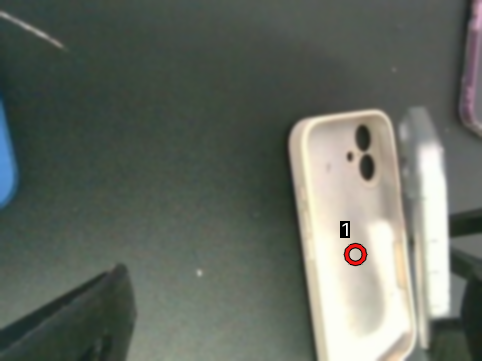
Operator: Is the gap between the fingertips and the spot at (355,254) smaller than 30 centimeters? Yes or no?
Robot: Yes.
